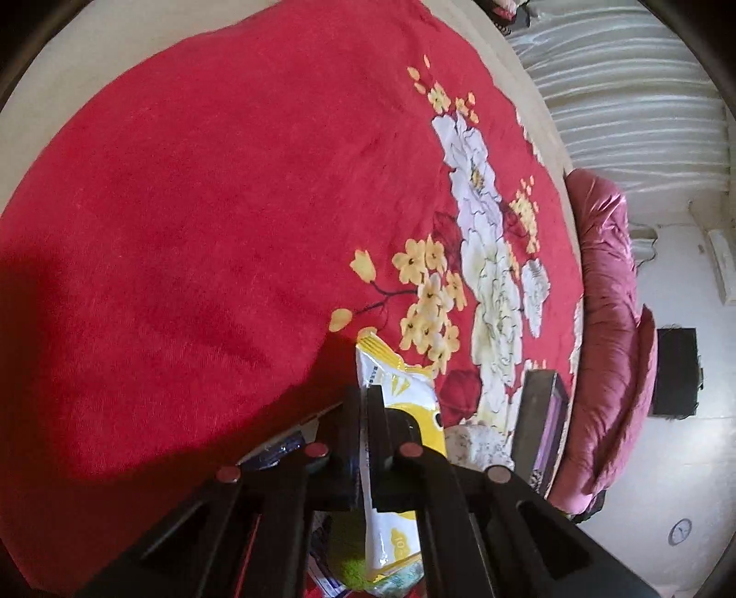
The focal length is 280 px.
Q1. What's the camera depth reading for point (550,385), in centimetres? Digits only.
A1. 29.8

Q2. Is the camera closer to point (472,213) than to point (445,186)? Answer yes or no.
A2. No

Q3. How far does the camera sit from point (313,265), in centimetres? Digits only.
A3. 11.8

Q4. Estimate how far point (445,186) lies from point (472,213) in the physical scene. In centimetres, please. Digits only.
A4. 4.9

